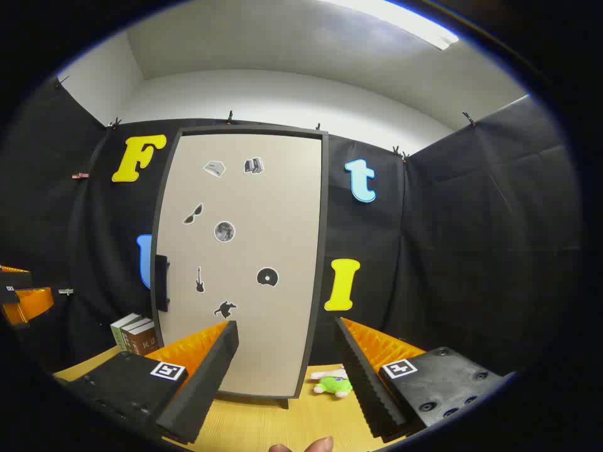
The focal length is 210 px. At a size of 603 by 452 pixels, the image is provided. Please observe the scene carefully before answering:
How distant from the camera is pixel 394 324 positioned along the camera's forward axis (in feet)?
2.819

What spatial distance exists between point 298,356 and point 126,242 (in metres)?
0.939

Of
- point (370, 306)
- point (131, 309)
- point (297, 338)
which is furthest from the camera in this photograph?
point (370, 306)

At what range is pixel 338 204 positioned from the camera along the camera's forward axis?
1.011m

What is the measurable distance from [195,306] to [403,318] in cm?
93.1

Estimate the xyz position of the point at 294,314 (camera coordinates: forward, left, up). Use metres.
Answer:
(0.387, 0.012, -0.212)

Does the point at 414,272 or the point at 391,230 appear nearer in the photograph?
the point at 414,272

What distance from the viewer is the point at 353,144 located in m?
1.052

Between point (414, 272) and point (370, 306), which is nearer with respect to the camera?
point (414, 272)

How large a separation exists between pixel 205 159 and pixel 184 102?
0.942 metres

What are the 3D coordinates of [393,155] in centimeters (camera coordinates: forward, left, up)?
(110.7, -58.8, 50.3)

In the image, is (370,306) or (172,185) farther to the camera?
(370,306)

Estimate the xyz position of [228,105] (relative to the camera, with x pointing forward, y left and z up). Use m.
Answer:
(0.999, 0.434, 0.871)

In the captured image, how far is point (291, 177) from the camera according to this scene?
0.428 m

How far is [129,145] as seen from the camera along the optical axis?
0.698 meters

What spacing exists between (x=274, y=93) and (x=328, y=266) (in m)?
1.379

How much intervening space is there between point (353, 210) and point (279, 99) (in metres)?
1.046

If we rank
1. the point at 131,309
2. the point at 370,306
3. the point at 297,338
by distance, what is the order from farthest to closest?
the point at 370,306 > the point at 131,309 > the point at 297,338

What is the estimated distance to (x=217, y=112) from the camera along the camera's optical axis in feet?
3.153

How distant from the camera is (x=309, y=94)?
1.301 metres

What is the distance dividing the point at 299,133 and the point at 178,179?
31.5cm

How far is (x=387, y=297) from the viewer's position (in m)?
1.020

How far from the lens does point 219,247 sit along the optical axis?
0.387m
